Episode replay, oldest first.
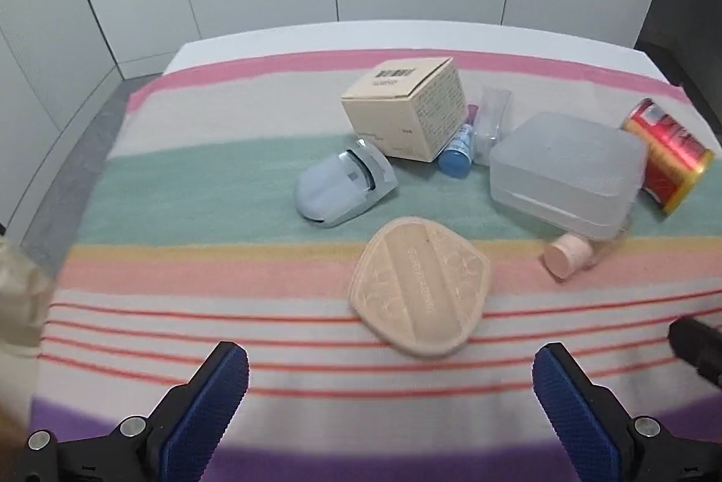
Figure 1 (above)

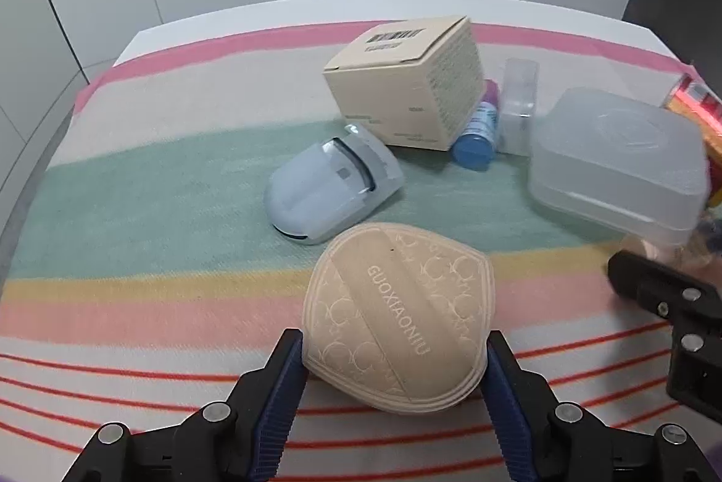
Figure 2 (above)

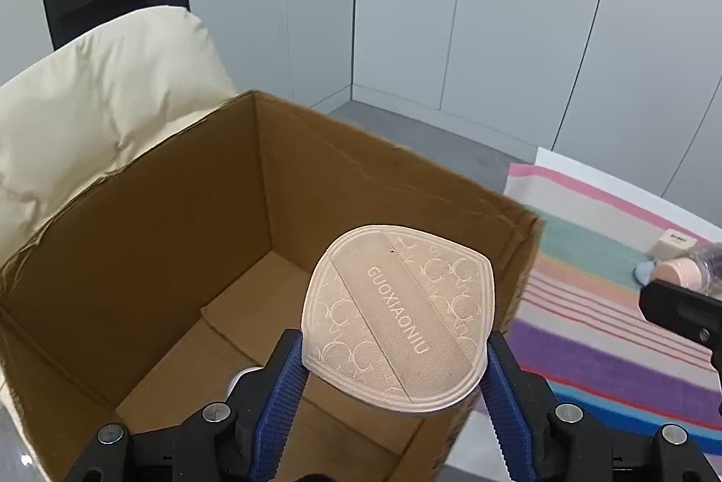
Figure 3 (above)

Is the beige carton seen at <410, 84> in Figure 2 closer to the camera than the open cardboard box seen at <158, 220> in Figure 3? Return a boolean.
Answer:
True
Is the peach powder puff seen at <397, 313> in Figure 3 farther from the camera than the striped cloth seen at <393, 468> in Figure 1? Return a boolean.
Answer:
False
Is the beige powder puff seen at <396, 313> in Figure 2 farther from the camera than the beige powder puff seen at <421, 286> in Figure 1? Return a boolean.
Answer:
False
